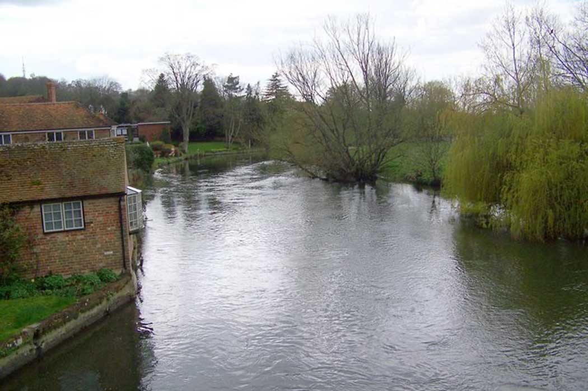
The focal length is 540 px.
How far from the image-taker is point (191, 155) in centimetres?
6481

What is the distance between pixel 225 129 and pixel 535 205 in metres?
58.8

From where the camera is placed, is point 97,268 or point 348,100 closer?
point 97,268

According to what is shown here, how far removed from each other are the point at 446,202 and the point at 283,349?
19325 millimetres

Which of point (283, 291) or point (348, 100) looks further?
point (348, 100)

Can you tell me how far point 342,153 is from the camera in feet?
129

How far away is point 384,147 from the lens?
37969mm

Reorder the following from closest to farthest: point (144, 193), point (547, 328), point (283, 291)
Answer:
point (547, 328) < point (283, 291) < point (144, 193)

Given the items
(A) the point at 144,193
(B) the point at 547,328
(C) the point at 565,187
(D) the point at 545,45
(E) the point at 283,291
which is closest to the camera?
(B) the point at 547,328

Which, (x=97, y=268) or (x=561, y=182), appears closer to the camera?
(x=97, y=268)

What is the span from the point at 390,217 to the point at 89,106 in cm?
5742

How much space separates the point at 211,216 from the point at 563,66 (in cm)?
1739

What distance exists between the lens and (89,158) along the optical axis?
15.6m

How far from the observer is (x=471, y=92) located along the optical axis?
79.3ft

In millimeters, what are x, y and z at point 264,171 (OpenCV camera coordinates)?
(-2651, -2131, 47750)

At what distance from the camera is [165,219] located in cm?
2616

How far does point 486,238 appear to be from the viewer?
68.2 ft

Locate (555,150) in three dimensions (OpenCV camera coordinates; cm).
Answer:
(931, -159, 1919)

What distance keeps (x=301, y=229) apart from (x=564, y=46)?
46.8ft

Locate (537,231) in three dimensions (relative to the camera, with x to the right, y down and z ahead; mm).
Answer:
(8666, 1296, 19219)

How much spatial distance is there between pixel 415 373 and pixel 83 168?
34.3 ft

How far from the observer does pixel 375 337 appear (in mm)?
12328

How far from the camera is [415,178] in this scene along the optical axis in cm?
3669
